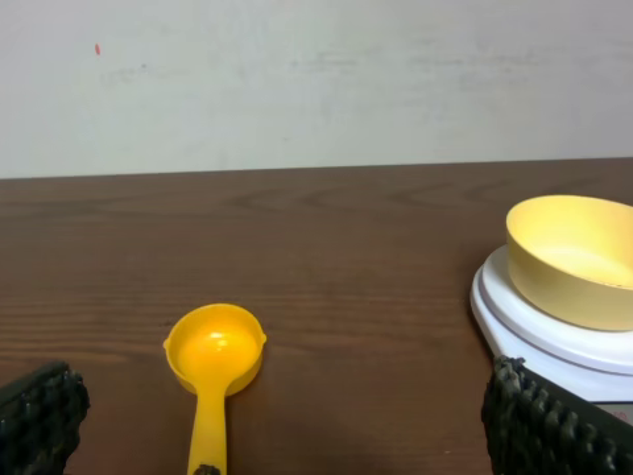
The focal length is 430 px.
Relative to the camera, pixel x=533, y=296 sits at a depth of 30 cm.
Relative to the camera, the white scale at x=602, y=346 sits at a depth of 28 cm.
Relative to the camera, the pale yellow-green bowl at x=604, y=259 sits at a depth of 34 cm.
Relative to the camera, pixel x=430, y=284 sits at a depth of 38 cm.
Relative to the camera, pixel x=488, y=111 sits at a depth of 61 cm.
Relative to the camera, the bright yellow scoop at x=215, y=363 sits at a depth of 29 cm.
